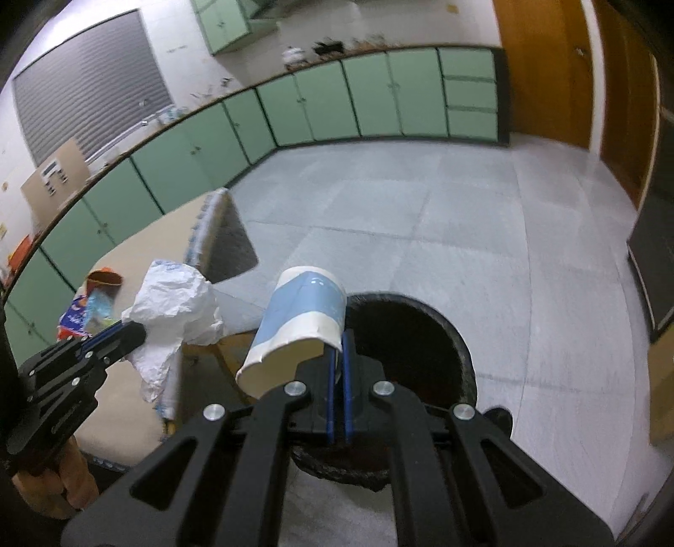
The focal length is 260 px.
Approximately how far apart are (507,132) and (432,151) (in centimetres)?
59.6

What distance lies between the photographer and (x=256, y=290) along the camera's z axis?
3.373 feet

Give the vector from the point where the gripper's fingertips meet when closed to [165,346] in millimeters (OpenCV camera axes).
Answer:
(-120, 12, 14)

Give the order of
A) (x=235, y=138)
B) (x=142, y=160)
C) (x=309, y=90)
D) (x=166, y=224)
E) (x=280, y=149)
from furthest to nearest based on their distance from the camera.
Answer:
(x=280, y=149) → (x=235, y=138) → (x=309, y=90) → (x=142, y=160) → (x=166, y=224)

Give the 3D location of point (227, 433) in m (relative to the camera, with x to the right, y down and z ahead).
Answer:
(-0.035, 0.049, 0.064)

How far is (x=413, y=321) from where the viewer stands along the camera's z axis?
45.2 cm

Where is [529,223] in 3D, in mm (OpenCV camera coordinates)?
(828, -227, 882)

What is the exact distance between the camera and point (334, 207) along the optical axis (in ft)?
4.29

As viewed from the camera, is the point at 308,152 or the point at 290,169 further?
the point at 308,152

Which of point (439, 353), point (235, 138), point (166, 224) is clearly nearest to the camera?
point (439, 353)

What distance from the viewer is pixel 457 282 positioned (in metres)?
0.80

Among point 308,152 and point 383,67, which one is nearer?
point 383,67

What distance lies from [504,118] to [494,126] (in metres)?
0.10

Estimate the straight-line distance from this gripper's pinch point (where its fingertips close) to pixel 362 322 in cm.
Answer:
37.4

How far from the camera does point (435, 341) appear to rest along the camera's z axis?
0.42m

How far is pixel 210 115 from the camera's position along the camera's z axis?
5.237 feet

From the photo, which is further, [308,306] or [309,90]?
[309,90]

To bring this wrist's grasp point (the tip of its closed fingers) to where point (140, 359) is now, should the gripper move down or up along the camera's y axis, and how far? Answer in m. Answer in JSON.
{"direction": "down", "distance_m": 0.021}

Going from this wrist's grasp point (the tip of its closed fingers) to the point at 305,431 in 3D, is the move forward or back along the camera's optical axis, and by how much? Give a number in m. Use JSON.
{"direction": "back", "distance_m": 0.062}

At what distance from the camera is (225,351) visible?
508 millimetres

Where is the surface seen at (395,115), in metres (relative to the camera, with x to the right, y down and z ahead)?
(0.422, -1.194, 1.628)

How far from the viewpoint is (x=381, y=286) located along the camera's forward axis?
875 mm

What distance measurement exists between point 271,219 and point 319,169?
58.9 cm

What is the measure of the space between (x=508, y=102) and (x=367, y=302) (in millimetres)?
1725

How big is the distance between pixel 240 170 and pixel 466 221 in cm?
189.1

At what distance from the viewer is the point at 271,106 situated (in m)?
1.98

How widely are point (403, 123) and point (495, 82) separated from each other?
2.575ft
